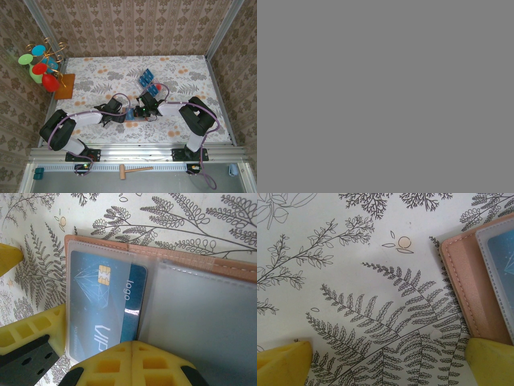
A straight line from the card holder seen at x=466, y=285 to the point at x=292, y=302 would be 4 in long.
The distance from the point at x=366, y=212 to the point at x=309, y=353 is 4 in.
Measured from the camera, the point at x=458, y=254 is 3 in away.
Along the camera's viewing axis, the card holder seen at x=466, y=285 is 3 in out.
